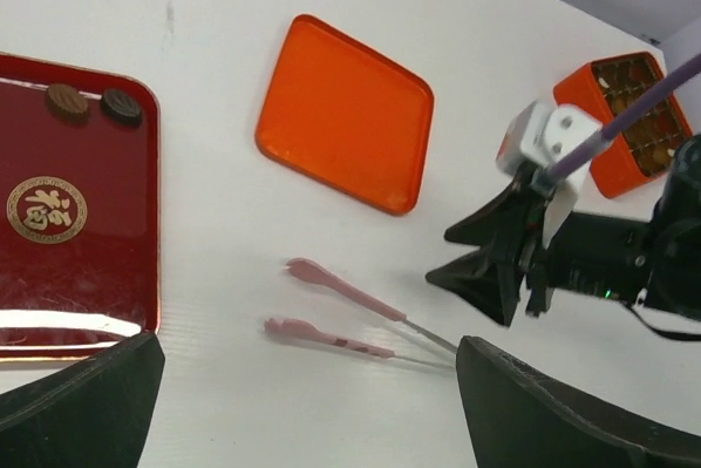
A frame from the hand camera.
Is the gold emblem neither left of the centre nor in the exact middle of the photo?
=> no
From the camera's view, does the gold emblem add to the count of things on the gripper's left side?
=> yes
